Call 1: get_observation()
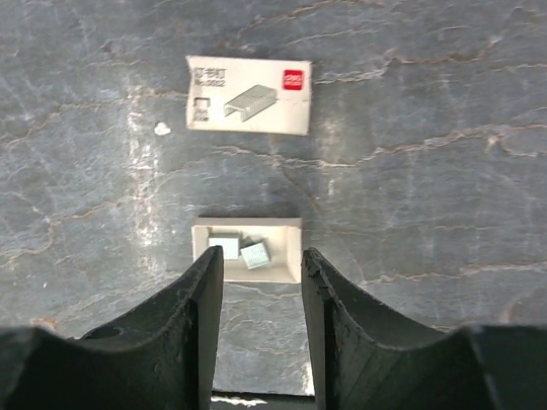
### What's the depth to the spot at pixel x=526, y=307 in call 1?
21.4 cm

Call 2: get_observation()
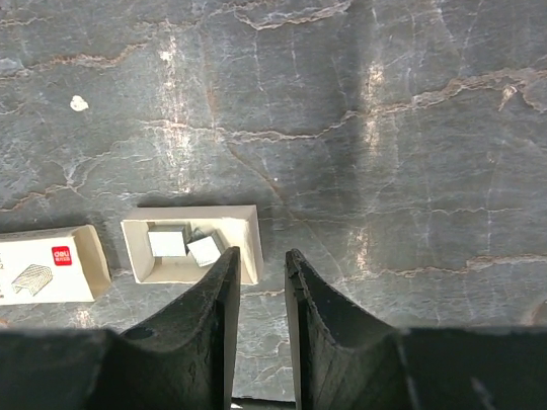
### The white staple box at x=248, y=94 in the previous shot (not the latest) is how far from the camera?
17.0 cm

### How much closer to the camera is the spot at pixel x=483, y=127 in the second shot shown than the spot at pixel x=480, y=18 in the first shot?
3.5 cm

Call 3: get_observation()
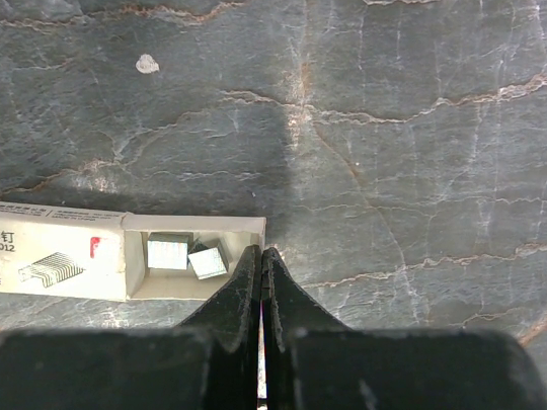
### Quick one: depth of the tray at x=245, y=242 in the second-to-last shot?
15.7 cm

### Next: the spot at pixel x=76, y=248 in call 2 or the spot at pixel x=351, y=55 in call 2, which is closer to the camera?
the spot at pixel x=351, y=55 in call 2

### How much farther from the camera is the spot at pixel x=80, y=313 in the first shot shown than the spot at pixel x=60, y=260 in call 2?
5.5 cm

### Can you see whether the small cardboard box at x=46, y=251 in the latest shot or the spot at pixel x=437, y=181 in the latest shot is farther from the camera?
the spot at pixel x=437, y=181 in the latest shot

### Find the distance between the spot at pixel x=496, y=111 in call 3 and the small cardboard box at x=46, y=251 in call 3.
17.1 cm

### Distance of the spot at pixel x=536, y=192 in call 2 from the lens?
14.9 cm

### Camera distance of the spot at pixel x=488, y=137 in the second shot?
14.4 cm

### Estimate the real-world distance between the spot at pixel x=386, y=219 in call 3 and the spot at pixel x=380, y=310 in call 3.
4.5 cm

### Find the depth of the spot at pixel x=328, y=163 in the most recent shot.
15.1 cm

